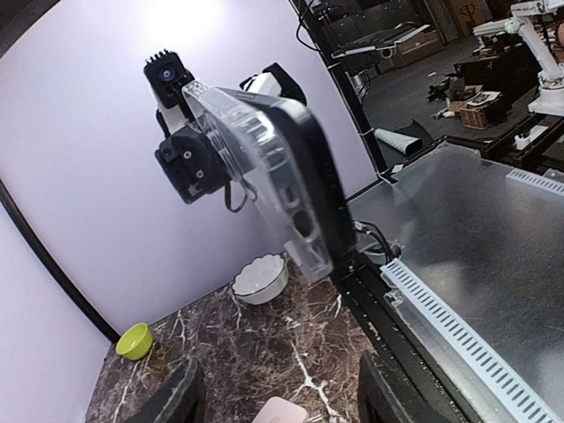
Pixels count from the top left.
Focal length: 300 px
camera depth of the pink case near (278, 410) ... 37.4 centimeters
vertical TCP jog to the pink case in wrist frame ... 32.6 centimeters down
